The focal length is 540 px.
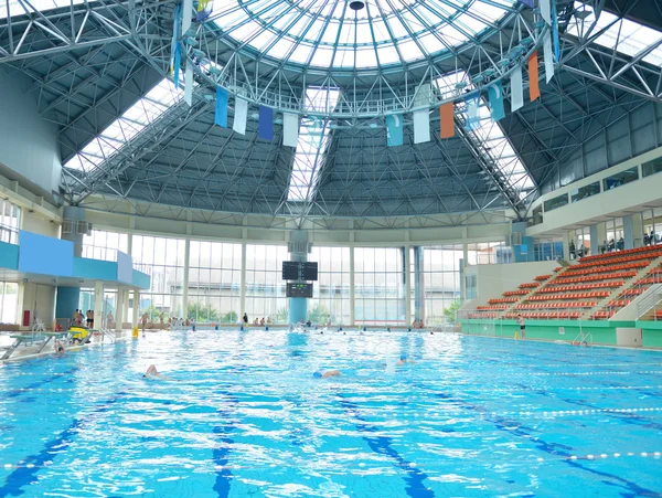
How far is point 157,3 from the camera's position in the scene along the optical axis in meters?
20.6

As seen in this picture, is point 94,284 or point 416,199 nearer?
point 94,284

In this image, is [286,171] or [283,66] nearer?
[283,66]

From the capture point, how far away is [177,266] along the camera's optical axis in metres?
46.9

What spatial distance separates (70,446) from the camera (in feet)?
19.4

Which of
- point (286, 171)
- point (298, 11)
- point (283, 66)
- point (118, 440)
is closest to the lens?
point (118, 440)

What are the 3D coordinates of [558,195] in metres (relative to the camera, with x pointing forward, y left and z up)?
(36.84, -15.68, 3.64)

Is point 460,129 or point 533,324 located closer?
point 533,324

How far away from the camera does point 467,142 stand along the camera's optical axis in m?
35.6

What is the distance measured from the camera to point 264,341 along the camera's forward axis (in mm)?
28328

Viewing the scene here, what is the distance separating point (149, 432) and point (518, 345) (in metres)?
20.9

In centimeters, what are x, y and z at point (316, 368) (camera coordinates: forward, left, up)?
(1510, 42, -336)

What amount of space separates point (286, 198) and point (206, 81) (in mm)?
17418

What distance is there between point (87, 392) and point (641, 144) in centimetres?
3045

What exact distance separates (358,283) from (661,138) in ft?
93.9

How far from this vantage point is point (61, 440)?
245 inches

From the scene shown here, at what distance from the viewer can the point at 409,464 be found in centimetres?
538

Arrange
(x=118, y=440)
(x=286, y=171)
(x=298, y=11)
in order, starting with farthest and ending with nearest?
(x=286, y=171)
(x=298, y=11)
(x=118, y=440)

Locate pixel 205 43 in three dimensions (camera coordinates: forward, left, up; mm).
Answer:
(25328, 5925, 9710)

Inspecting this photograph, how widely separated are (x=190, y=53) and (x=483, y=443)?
2306cm

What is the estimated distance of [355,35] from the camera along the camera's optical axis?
27.9m

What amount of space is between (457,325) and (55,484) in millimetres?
39948

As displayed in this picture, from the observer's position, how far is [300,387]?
11203 mm
